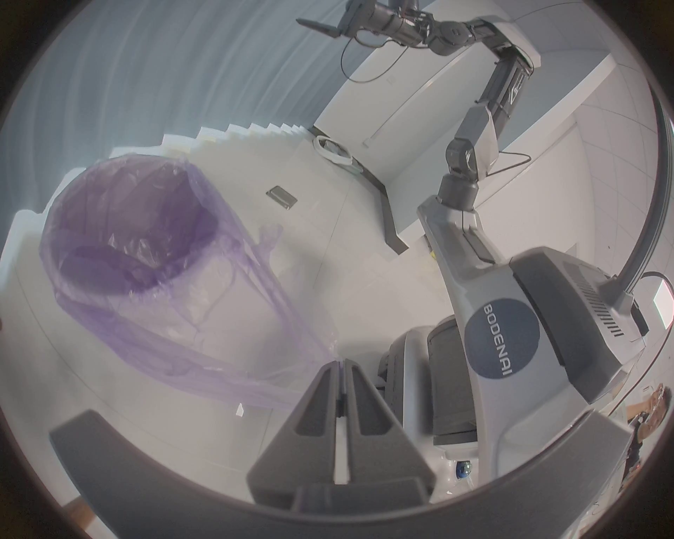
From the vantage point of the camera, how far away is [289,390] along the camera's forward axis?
0.922ft

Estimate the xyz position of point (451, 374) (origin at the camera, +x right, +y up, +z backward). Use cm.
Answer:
(15.5, -14.2, -19.8)

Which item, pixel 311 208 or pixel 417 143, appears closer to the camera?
pixel 311 208

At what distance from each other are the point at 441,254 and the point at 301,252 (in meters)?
0.465

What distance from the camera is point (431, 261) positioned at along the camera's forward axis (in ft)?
5.460

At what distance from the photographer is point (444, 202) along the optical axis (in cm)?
33.8

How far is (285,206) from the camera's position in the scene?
2.308 ft

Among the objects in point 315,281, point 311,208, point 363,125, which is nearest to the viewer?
point 315,281

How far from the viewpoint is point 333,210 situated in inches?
37.18

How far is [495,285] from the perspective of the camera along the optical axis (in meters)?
0.151

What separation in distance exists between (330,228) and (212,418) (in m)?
0.778

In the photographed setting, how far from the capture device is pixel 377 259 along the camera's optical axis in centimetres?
94.5

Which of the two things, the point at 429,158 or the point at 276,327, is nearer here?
the point at 276,327

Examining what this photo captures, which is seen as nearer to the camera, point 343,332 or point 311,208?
point 343,332

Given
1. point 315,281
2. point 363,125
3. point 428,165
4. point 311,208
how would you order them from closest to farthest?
point 315,281 < point 311,208 < point 428,165 < point 363,125

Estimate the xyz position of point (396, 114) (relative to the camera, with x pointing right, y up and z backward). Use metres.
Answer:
(0.582, 1.531, -1.404)

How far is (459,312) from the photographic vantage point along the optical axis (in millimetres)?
176

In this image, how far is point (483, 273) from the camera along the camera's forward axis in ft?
0.582

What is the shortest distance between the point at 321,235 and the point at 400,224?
2.116 feet

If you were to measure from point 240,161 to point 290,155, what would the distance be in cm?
43.1

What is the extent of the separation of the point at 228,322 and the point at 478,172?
55.2cm

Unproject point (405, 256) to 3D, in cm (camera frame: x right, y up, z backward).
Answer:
(48.9, 9.4, -124.9)

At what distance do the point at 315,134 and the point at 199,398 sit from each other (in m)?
2.178
